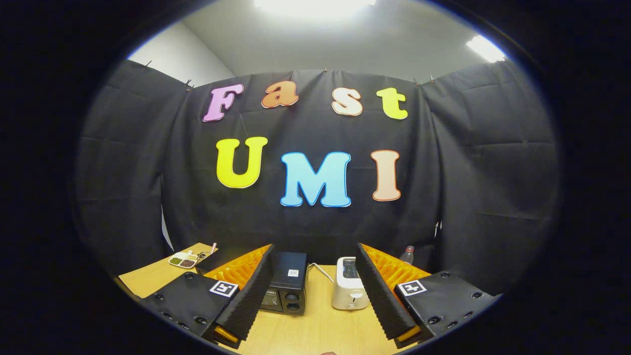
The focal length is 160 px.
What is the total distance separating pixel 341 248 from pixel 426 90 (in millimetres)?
1330

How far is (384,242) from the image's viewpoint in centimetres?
73.0

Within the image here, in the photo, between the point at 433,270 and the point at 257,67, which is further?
the point at 257,67

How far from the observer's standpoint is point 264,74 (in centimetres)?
83.9

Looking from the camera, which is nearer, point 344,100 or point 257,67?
point 344,100

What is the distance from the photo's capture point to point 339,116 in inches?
31.35

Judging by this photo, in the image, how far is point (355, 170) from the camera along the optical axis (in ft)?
2.516

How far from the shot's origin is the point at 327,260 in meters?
0.725

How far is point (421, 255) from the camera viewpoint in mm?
695

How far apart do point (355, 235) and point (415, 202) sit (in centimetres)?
38.1

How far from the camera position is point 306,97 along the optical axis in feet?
2.650

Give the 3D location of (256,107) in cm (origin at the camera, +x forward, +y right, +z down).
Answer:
(81.1, -34.1, -46.3)

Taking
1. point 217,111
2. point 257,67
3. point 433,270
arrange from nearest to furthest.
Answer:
point 433,270, point 217,111, point 257,67

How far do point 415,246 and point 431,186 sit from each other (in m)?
0.409

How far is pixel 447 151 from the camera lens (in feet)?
2.366

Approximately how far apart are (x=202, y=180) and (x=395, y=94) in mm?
1314

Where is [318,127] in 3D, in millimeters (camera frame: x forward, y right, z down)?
(789, 16, -287)

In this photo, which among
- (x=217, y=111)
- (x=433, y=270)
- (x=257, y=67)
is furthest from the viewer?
(x=257, y=67)

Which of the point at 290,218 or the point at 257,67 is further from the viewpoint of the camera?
the point at 257,67

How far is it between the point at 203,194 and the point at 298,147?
2.037ft

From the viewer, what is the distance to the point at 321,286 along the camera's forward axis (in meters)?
0.512

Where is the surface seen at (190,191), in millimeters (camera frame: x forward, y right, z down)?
(764, -759, 95)

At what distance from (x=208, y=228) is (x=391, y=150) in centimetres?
113.0
